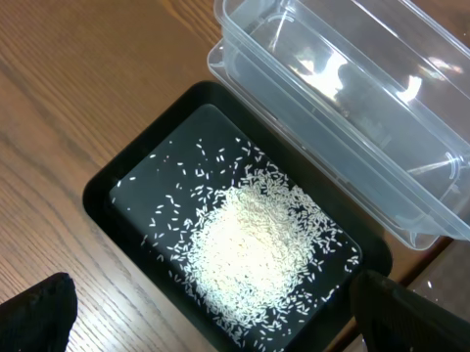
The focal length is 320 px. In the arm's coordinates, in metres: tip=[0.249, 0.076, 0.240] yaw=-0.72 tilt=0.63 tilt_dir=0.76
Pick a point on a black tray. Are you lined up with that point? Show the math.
Black tray: pixel (145, 174)
Spot straight below the gripper: (196, 247)
Offset right in the picture: about -0.056 m
Offset up in the picture: about 0.077 m
Picture right, in the arm's axes = (cos(yaw), sin(yaw)) = (cos(-0.72), sin(-0.72)) = (0.752, -0.659)
Picture up, in the arm's axes = (-sin(yaw), cos(yaw)) = (0.659, 0.752)
Move = offset right * picture right + offset up * picture up = -0.056 * (0.752, -0.659) + 0.077 * (0.659, 0.752) = (0.009, 0.095) m
New position = tip + move = (0.249, 0.076) + (0.009, 0.095) = (0.258, 0.171) m
Distance to move = sqrt(0.009^2 + 0.095^2) = 0.095 m
Lined up (within 0.02 m)? 0.095 >= 0.02, so no
